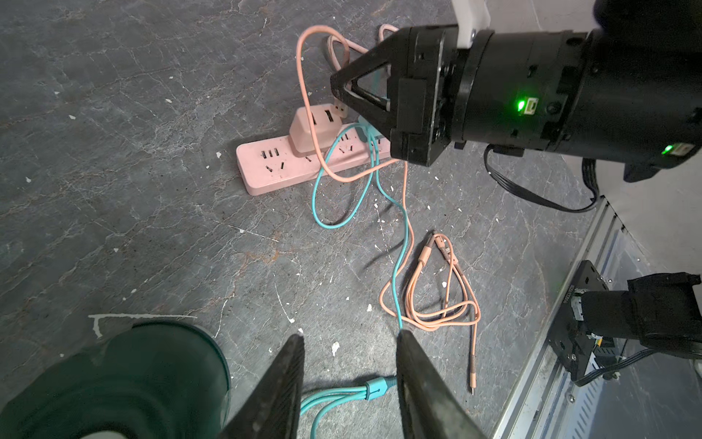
lateral delta fingertips to the pink power strip
Give it in cm. Answer in a sentence.
Answer: Lining my fingers up with the pink power strip takes a sideways move of 7.7cm left.
In the approach direction, what's the distance between the fingertips and the pink power strip? Give it in cm. Answer in a sentence.
Answer: Only counting the approach direction, the pink power strip is forward of the fingertip plane by 17.1cm.
